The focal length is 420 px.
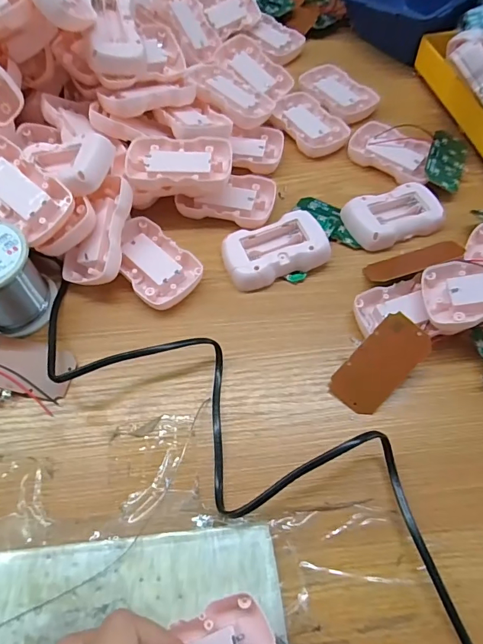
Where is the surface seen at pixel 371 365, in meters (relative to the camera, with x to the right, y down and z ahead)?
(0.093, 0.031, 0.299)

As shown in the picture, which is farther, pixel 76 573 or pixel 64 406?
pixel 64 406

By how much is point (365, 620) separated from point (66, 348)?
26.2 centimetres

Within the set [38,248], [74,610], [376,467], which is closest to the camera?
[74,610]

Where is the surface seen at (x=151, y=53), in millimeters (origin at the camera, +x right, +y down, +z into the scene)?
(-88, -261, 405)

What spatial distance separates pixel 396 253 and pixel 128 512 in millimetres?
288

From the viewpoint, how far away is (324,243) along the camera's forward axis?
0.345m

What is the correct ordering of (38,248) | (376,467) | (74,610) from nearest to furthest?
(74,610), (376,467), (38,248)

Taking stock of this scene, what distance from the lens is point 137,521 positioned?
0.256m

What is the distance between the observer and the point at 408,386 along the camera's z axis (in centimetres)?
30.4

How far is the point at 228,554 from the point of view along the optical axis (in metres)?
0.244

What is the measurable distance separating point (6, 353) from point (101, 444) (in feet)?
0.332

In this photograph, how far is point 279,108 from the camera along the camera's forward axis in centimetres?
45.0

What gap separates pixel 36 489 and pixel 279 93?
44.2 centimetres

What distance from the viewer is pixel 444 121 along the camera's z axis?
17.92 inches

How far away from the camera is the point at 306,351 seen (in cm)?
31.8

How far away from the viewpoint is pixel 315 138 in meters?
0.426

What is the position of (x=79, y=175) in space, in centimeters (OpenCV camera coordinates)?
(-12.2, -11.0, 31.3)

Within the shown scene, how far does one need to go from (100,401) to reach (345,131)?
355mm

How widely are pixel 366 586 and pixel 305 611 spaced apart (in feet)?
0.128

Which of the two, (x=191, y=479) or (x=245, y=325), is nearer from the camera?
(x=191, y=479)

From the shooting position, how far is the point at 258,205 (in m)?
0.388

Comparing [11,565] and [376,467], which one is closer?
[11,565]
